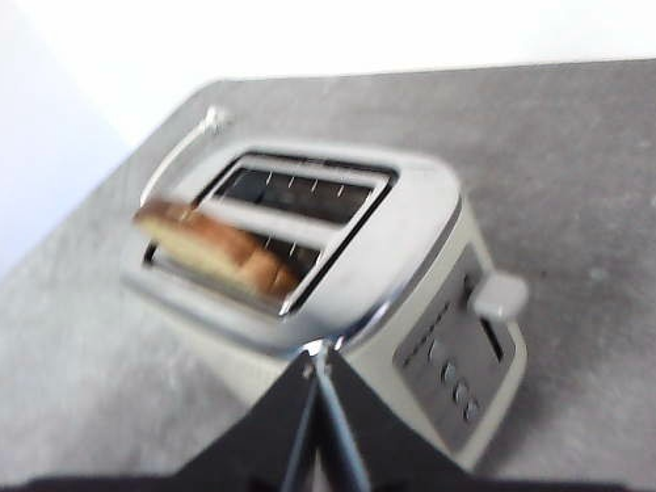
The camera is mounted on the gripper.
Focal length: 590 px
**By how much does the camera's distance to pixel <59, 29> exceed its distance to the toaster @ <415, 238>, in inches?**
41.1 in.

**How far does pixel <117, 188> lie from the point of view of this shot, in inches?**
37.5 in.

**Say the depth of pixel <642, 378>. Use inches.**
15.3 in.

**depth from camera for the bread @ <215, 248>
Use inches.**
13.4 in.

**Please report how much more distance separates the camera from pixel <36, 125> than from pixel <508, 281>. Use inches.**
43.3 in.

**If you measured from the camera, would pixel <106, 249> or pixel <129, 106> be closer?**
Pixel <106, 249>.

